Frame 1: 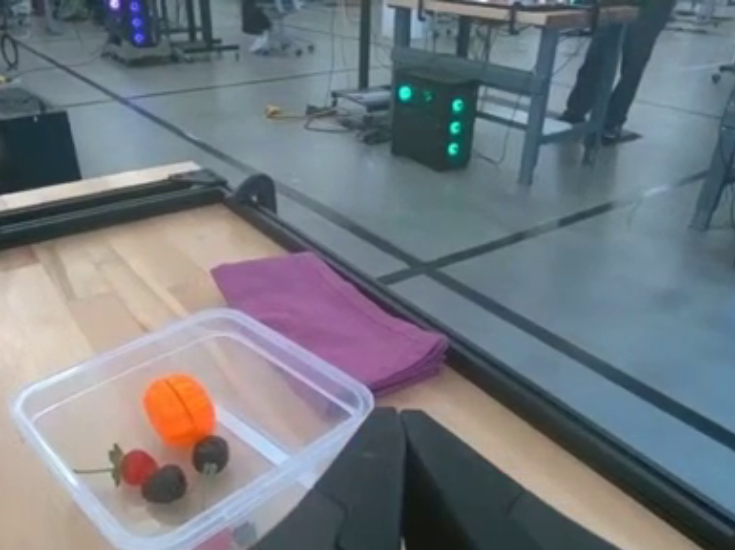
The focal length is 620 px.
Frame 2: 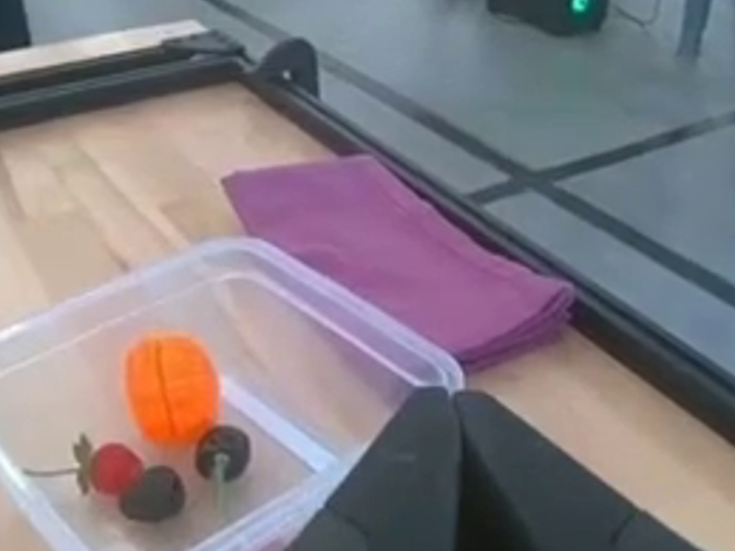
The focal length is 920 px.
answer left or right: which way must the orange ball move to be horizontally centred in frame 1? Right
